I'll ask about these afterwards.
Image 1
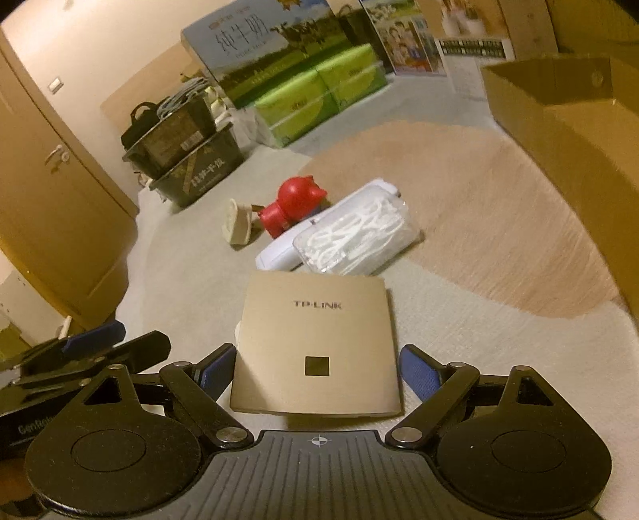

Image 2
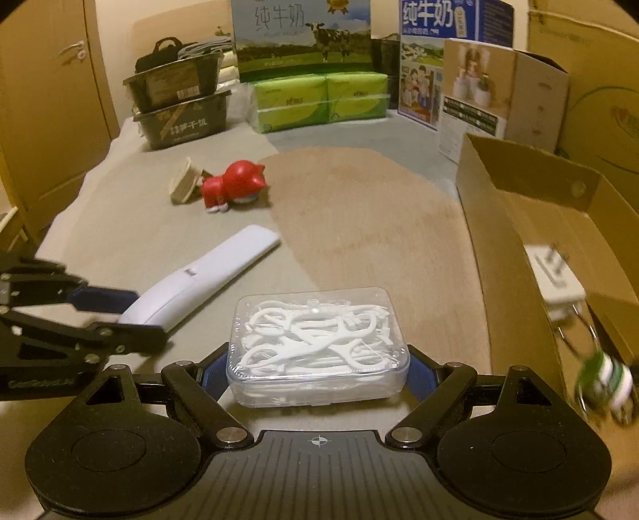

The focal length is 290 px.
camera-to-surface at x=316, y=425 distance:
13.9 centimeters
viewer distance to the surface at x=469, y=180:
24.6 centimeters
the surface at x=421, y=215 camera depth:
26.9 centimeters
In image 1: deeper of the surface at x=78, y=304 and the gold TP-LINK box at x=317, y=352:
the surface at x=78, y=304
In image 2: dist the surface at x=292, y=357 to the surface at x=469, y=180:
23.5 centimeters
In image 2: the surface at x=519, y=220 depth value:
25.8 centimeters
